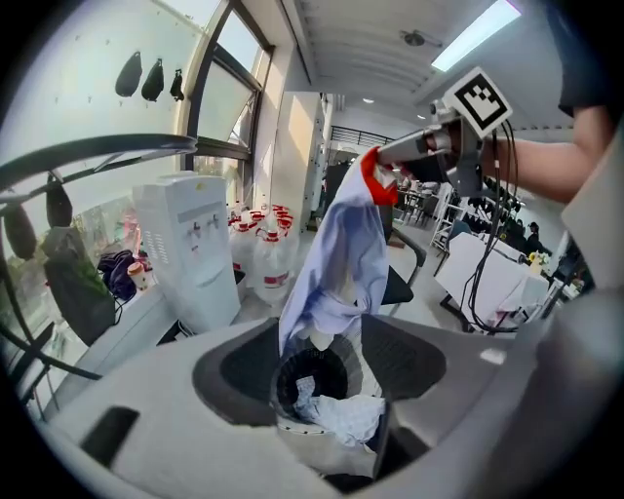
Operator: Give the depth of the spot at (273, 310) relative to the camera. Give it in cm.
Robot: Around 97.0 cm
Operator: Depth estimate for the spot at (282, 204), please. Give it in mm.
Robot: Around 1729 mm
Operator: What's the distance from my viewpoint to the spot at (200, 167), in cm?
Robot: Around 101.5 cm
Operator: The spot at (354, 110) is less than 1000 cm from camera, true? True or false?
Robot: True
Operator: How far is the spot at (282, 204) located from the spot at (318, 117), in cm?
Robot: Around 109.7 cm
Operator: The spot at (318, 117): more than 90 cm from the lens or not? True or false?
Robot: True
